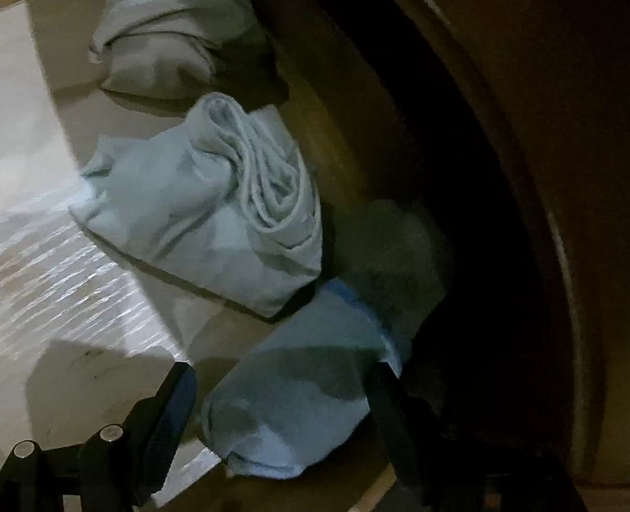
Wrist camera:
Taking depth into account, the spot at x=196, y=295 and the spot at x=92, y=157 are 97 mm apart.
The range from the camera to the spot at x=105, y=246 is 136 mm.
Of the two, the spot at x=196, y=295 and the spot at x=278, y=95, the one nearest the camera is the spot at x=196, y=295.
